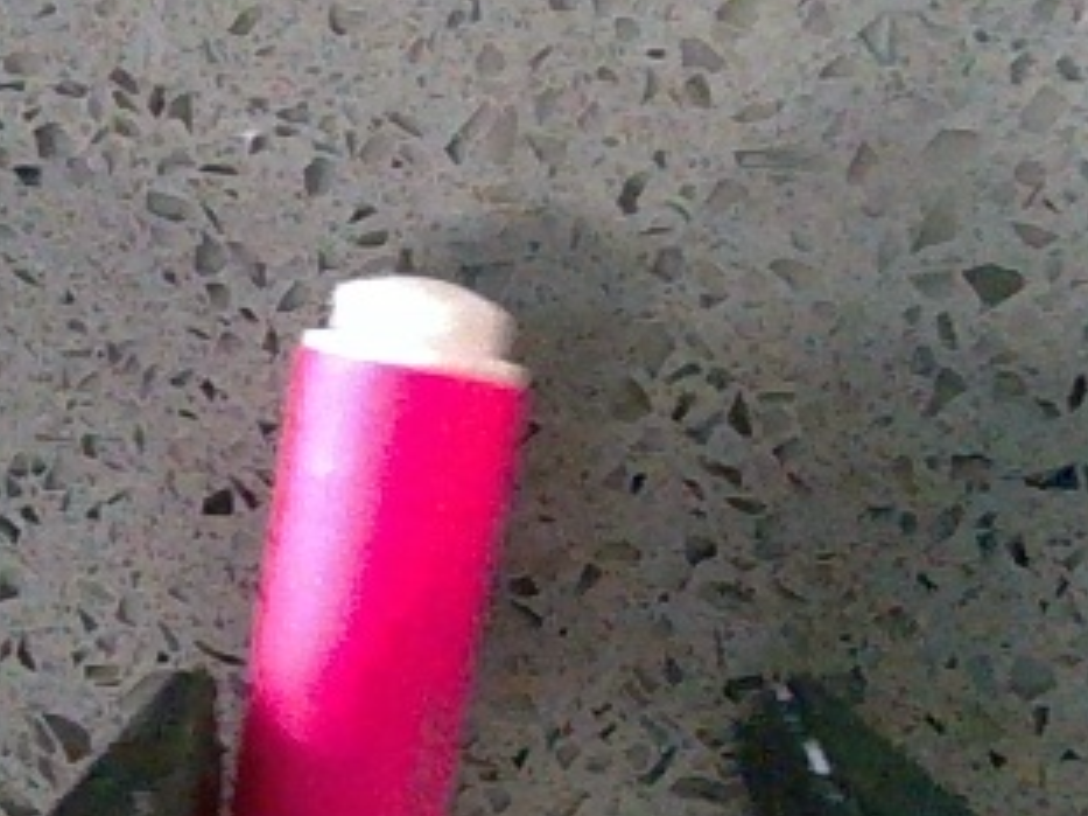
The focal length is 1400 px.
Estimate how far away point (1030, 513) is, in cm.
10.2
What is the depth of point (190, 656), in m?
0.110
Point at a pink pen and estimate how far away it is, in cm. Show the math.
Location: (404, 415)
Endpoints: (241, 743), (448, 780)
Size in the image = √((448 - 241)² + (780 - 743)²) = 210 px
Actual size ≈ 1.4 cm
Depth = focal length · actual size / size in the image = 1400 · 1.4 / 210 = 9.3 cm
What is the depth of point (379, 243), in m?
0.108
